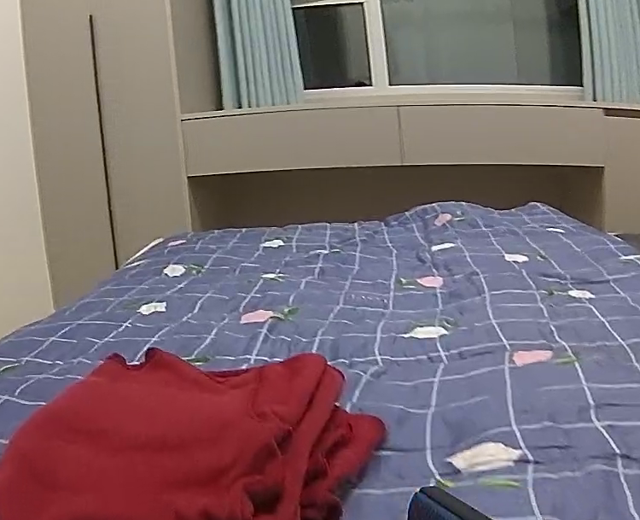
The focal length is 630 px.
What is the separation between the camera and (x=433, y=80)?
2589 millimetres

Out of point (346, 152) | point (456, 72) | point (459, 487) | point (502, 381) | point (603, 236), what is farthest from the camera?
point (456, 72)

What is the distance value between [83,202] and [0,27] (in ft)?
2.22

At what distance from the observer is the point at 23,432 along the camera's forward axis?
35.8 centimetres

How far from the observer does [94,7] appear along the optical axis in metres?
1.93

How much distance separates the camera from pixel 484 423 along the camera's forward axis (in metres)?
0.47

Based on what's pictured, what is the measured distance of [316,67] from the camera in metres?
2.54

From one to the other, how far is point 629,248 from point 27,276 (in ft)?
5.84

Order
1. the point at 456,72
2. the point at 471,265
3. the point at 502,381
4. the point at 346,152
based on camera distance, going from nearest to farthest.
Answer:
the point at 502,381
the point at 471,265
the point at 346,152
the point at 456,72

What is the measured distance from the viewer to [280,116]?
6.432ft

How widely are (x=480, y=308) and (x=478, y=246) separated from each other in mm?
391

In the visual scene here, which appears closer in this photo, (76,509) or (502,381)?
(76,509)

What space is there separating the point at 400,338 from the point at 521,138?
140.1 cm

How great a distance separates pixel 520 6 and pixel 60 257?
7.037 ft

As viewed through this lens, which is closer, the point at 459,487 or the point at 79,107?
the point at 459,487

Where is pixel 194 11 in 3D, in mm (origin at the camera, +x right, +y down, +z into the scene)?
(-419, -912, 2174)

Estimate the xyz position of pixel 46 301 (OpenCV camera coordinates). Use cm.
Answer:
(-94.3, 13.4, 207.3)

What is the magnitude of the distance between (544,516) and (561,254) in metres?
0.78

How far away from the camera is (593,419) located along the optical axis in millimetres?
446

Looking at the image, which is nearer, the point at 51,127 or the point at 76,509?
the point at 76,509

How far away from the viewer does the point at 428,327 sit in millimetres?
725

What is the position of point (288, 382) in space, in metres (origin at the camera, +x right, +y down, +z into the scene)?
(-0.021, 0.085, 0.439)

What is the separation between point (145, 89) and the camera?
196.8 centimetres
